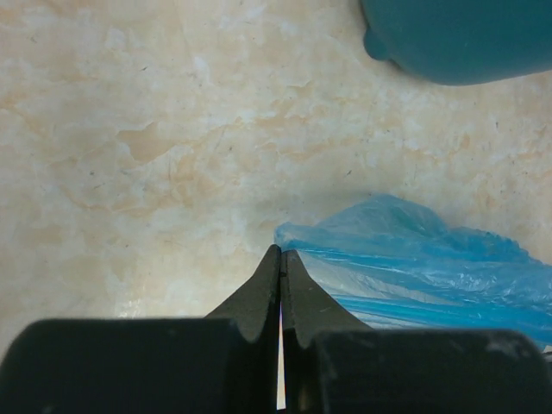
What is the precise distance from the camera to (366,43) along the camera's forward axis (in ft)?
1.192

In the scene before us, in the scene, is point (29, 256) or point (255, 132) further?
point (255, 132)

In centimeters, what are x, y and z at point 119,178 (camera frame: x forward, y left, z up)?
(29.0, 12.1, 2.2)

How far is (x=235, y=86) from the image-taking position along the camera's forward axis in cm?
32.0

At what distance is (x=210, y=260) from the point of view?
0.321m

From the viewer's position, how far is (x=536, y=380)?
0.030 metres

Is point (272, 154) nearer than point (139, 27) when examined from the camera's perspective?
No

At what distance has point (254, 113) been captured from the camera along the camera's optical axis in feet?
1.077

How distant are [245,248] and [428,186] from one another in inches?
8.64

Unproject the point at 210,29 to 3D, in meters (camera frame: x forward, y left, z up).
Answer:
(0.308, 0.055, 0.147)

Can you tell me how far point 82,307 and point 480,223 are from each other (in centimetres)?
43.1

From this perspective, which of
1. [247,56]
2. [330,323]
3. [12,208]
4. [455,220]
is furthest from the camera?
[455,220]

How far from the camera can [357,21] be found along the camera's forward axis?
36.2cm

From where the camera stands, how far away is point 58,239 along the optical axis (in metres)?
0.276

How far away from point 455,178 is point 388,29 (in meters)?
0.194

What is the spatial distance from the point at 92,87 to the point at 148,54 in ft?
0.163

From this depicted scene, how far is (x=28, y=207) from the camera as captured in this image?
0.268 meters
